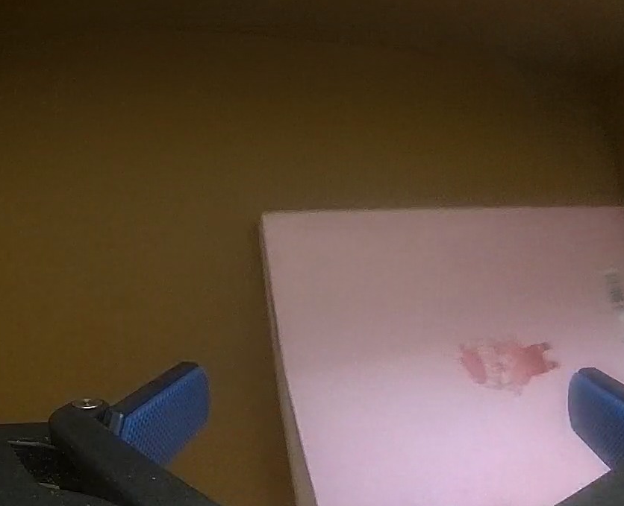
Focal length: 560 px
- Determine whether point <188, 502> is located at a distance greater than 200 mm from the camera.
- No.
- what is distance of point <606, 90> to the camera
A rough figure will do.
- Around 265 mm.
- Of point <260, 68> and point <81, 362>, which has the smaller depth?
- Point <81, 362>.
- Find the distance between point <134, 105> and the camera. A rough figure will do.
- Around 186 mm.
- Is point <195, 166> more distant from the camera than 250 mm?
- No.
